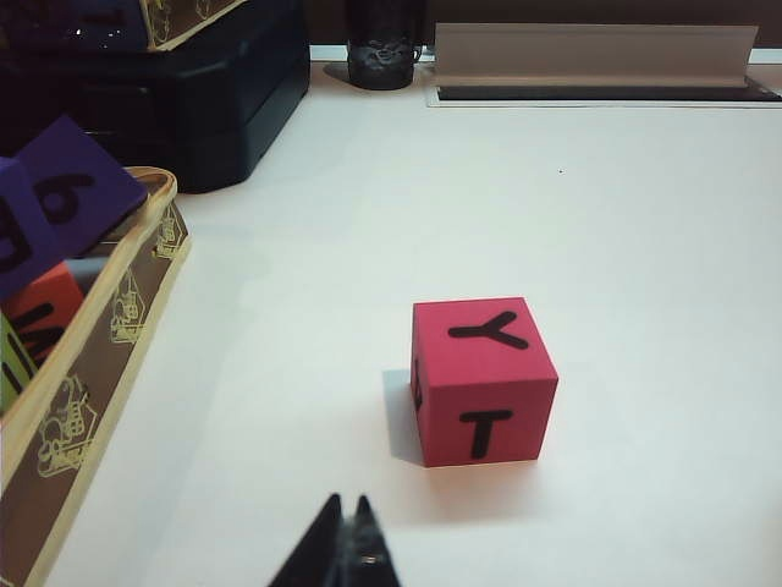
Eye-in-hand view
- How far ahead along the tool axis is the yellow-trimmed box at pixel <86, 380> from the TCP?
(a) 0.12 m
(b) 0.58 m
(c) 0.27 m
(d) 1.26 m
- a
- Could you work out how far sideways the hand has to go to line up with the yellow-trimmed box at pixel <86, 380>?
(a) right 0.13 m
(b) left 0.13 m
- b
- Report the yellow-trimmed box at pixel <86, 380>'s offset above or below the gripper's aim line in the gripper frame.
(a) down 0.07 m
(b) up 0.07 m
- a
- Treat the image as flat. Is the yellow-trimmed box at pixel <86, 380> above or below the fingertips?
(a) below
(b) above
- b
